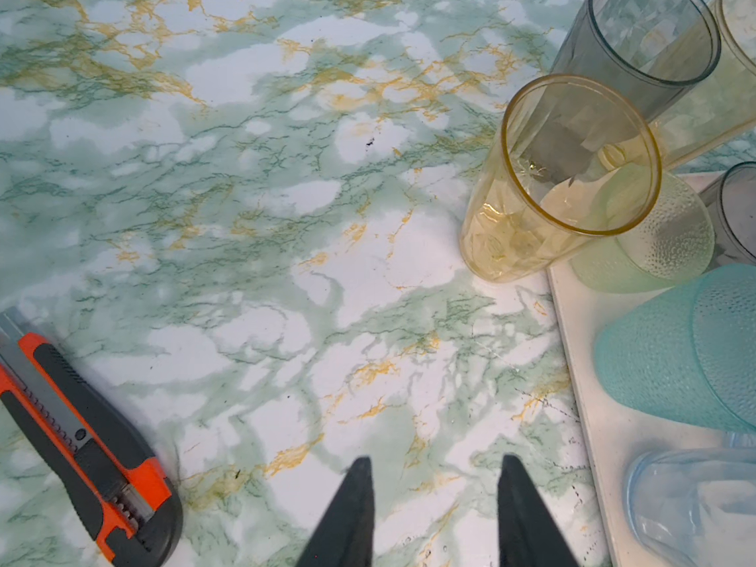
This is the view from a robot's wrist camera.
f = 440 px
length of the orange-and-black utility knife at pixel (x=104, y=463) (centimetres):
16.4
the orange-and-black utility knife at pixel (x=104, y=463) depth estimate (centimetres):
24.0
